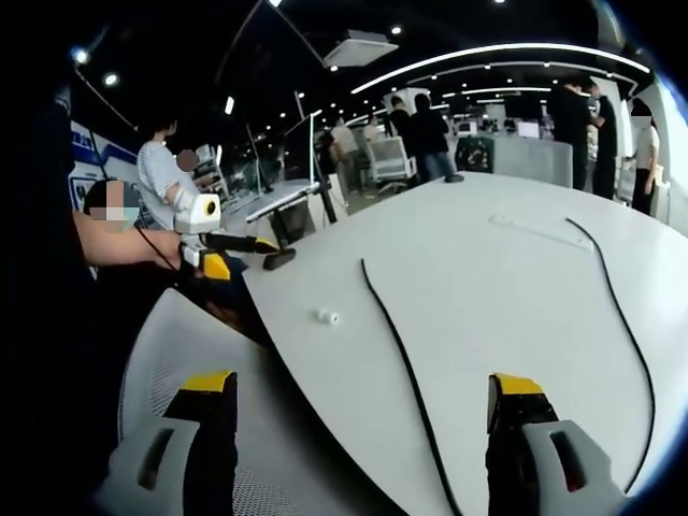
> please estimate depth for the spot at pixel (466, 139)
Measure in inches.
It's about 87.2 inches away.
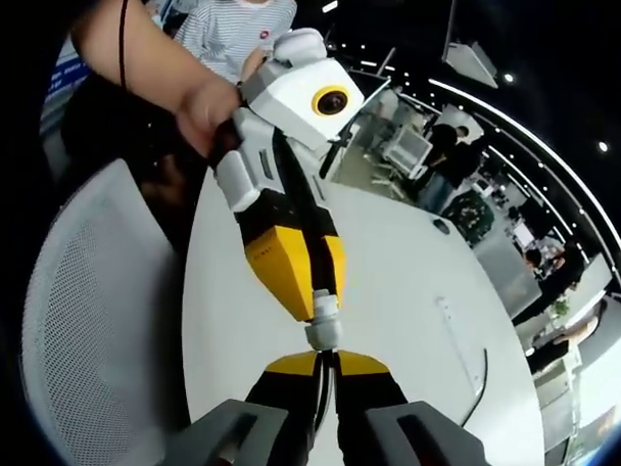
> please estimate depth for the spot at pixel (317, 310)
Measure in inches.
It's about 4.2 inches away.
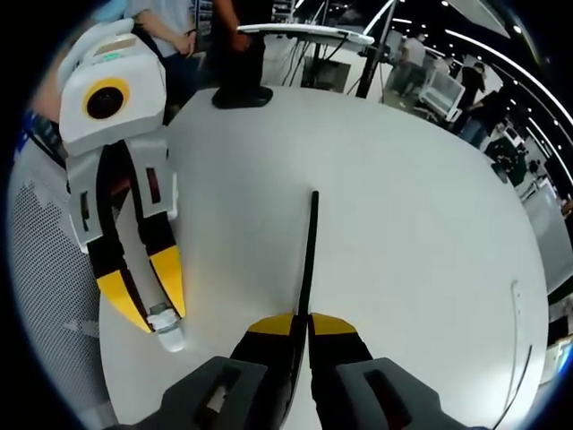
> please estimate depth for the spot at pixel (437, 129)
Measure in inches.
It's about 14.1 inches away.
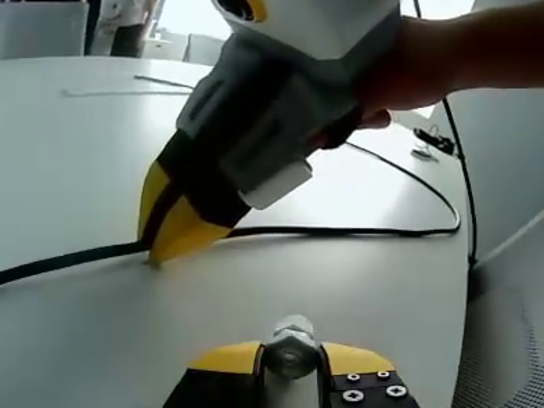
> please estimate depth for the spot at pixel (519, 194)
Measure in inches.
It's about 64.4 inches away.
